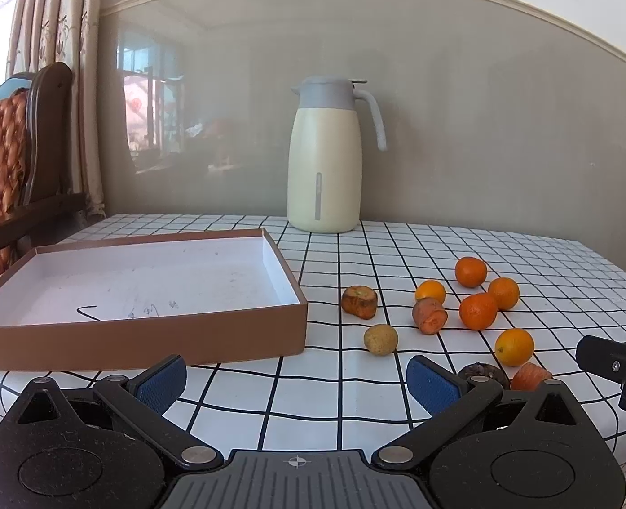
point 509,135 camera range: 61.9 centimeters
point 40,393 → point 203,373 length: 17.3 centimeters
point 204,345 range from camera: 23.5 centimeters
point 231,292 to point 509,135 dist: 66.2 centimeters
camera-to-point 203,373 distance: 23.1 centimeters
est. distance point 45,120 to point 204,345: 69.5 centimeters
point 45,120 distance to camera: 52.4 centimeters
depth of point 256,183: 70.0 centimeters
